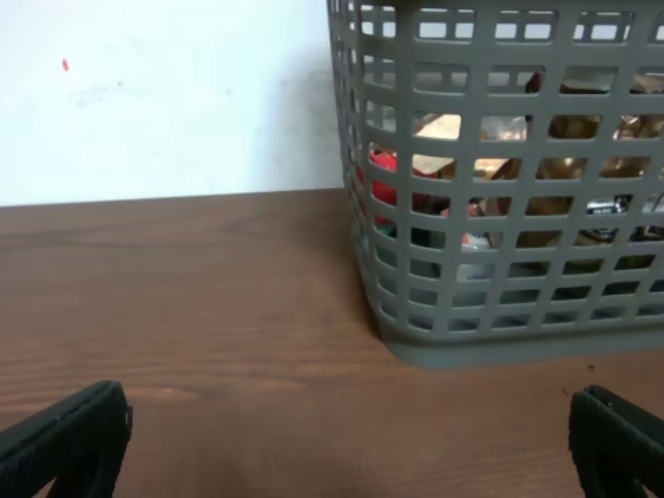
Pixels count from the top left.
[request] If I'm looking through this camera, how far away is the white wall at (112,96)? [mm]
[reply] The camera is 534 millimetres from the white wall at (112,96).
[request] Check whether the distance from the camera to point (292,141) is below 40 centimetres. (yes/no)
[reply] no
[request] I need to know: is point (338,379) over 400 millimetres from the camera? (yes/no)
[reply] no
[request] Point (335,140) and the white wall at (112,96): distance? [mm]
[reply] About 272 millimetres.
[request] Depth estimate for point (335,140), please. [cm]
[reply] Looks like 59.5 centimetres.
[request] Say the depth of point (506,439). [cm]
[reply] 28.0 centimetres.
